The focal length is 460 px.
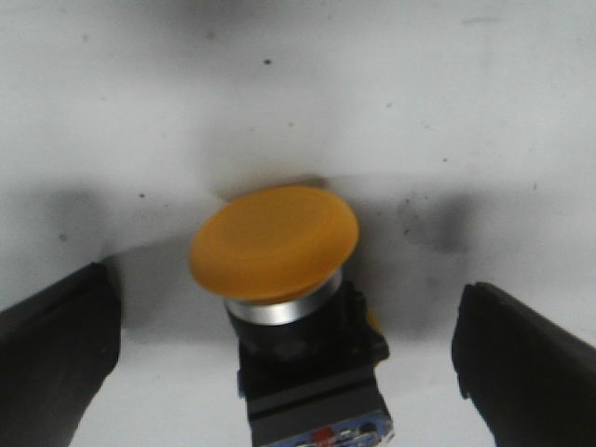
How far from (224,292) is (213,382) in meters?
0.060

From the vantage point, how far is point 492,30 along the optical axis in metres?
0.110

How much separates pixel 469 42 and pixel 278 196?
59 mm

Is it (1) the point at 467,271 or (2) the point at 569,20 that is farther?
(1) the point at 467,271

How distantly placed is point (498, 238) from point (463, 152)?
29mm

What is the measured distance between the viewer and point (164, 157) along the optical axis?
110 mm

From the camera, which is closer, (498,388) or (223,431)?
(498,388)

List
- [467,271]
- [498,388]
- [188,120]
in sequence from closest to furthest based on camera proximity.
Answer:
1. [498,388]
2. [188,120]
3. [467,271]

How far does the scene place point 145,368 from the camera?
0.429ft

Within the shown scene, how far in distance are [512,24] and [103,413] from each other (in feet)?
0.497

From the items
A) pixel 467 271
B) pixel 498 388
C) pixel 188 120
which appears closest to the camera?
pixel 498 388

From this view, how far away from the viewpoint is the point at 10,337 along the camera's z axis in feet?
0.232

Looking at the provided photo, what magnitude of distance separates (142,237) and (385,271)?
0.218 ft

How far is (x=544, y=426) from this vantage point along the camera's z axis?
0.245ft

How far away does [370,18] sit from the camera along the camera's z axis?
0.105 metres

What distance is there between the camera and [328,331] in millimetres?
99

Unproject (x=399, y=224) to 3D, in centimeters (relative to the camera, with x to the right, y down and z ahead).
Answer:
(2.8, 0.6, 12.5)

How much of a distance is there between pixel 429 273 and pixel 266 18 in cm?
8.2

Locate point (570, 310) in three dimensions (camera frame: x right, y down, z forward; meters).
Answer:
(0.085, 0.034, 0.144)

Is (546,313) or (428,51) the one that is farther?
(546,313)

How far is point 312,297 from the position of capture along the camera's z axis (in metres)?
0.093

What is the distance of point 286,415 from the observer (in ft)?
0.325

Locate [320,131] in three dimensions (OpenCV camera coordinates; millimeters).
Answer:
(5, -18, 113)
